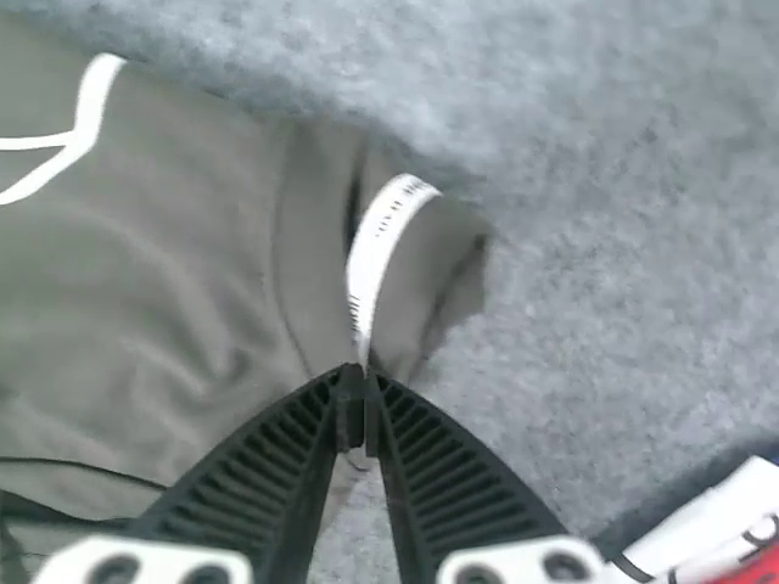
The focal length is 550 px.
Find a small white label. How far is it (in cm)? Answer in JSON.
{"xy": [404, 195], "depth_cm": 15.9}
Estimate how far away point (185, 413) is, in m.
0.178
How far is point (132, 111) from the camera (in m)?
0.155
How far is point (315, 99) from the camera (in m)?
0.160
